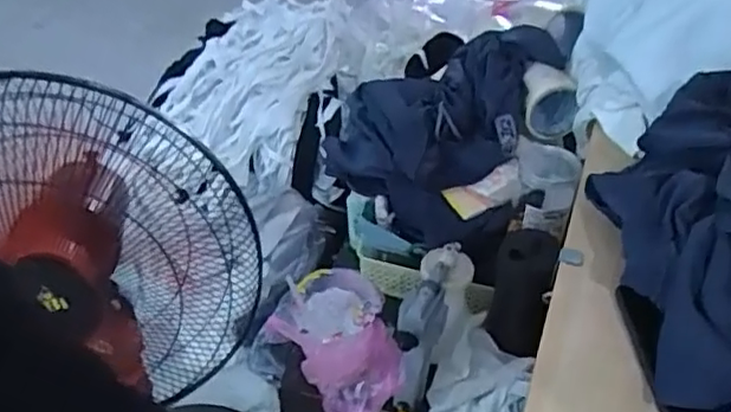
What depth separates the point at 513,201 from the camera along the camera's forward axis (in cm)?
102.7

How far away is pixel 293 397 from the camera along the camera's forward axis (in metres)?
1.081

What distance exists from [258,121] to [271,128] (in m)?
0.035

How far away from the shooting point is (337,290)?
998mm

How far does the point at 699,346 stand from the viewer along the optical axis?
56.9 centimetres

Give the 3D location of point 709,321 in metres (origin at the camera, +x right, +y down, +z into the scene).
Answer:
(0.295, 0.099, 0.566)

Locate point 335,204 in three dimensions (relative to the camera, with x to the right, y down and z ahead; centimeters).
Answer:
(-6.2, -0.3, 146.5)

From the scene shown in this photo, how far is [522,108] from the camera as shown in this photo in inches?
42.06

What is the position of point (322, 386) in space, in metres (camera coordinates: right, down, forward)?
(-0.062, 0.261, 0.988)

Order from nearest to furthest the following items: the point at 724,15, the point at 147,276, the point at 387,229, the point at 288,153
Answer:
the point at 724,15, the point at 147,276, the point at 387,229, the point at 288,153

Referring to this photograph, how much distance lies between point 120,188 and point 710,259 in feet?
2.116

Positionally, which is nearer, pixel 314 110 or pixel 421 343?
pixel 421 343

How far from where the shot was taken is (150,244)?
0.866 m

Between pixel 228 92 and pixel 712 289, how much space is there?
3.846 feet

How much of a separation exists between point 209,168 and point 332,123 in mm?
681

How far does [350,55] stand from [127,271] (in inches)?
30.65

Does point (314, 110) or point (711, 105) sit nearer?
point (711, 105)

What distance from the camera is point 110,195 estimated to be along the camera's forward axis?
0.832 meters

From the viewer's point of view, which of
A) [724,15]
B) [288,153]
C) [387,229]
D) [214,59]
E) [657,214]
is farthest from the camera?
[214,59]

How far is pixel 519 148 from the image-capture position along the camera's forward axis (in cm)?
103.2

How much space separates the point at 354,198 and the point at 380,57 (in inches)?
14.57

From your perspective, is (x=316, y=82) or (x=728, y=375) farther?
(x=316, y=82)

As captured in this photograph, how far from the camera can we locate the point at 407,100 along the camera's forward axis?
1.116 meters
